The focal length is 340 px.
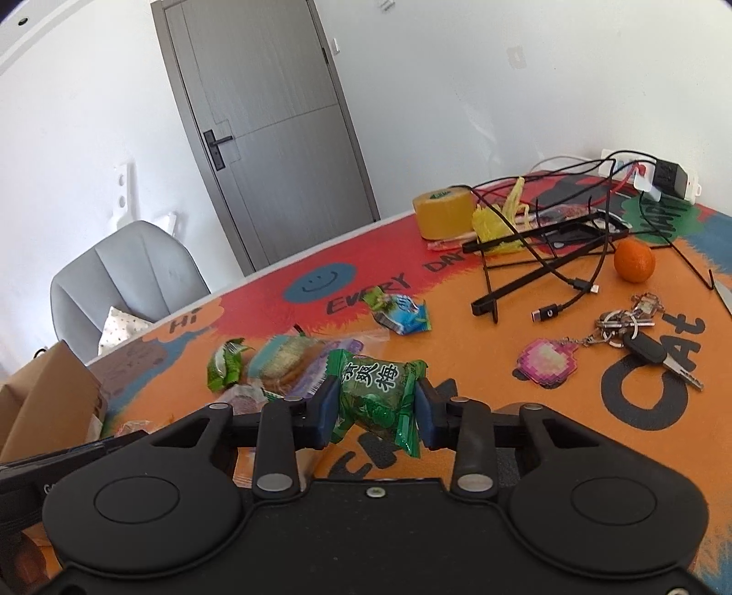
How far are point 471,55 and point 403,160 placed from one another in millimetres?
688

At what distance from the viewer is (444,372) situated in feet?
0.773

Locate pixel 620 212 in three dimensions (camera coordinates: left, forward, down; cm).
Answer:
(-32.8, 36.4, -12.1)

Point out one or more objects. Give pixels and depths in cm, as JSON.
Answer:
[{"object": "power strip", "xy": [650, 176], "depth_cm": 33.6}, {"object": "stand", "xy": [540, 274], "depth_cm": 28.8}, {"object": "green plum candy packet", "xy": [378, 396], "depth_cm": 11.9}, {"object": "yellow tape roll", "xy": [442, 211], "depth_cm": 40.5}]

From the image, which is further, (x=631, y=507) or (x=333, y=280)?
(x=333, y=280)

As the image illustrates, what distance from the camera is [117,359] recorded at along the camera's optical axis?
40.5 cm

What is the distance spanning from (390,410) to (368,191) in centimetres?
192.8

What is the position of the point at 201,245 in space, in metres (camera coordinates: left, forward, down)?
(0.967, 1.688, -0.310)

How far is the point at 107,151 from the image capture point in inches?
49.57

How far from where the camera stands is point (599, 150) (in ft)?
1.645

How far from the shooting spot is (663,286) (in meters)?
0.229

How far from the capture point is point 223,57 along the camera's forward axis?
4.302 feet

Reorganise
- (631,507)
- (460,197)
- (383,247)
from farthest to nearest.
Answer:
(383,247) > (460,197) > (631,507)

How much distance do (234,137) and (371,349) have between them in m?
1.734

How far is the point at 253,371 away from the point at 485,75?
829 millimetres

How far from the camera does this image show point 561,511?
0.145 ft

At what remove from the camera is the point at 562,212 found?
0.365 meters

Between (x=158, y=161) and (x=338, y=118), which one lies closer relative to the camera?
(x=158, y=161)
